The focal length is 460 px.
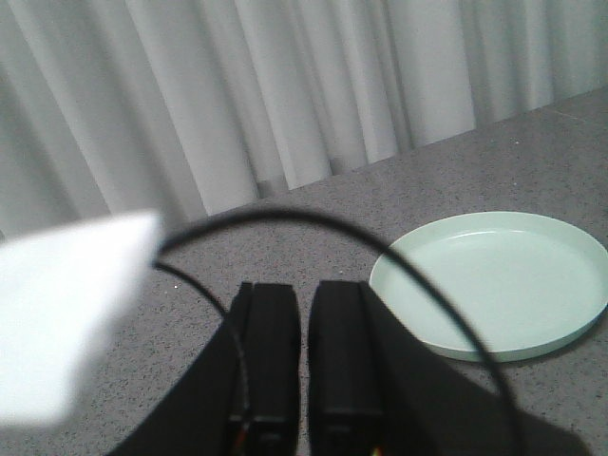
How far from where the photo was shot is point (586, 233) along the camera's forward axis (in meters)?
0.378

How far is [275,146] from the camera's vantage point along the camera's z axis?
0.711 m

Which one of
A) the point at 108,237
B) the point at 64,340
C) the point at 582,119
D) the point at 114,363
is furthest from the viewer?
the point at 582,119

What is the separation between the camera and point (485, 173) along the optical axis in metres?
0.575

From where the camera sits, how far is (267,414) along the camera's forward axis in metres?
0.072

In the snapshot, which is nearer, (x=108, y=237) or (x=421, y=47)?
(x=108, y=237)

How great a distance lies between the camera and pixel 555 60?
28.58 inches

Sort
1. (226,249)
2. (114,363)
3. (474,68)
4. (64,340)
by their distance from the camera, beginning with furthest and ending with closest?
(474,68)
(226,249)
(114,363)
(64,340)

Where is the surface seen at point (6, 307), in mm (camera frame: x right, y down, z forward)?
(-64, 21, 100)

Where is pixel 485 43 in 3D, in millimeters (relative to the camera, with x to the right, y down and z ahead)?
(271, -245, 704)

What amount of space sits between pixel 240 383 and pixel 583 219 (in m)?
0.447

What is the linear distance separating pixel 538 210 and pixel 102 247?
1.483ft

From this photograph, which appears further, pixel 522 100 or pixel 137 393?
pixel 522 100

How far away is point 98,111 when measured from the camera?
64.5cm

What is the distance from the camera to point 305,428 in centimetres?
30.4

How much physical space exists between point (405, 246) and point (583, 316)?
163 millimetres

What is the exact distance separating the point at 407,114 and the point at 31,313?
0.695 meters

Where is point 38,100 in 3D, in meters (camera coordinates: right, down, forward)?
(-0.373, -0.149, 0.658)

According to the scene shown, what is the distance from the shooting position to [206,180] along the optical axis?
26.96 inches

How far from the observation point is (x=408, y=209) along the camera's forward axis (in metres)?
0.551

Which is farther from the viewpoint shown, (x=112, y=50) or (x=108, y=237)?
(x=112, y=50)

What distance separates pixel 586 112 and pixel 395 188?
0.969 ft

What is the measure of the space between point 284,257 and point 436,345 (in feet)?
0.790
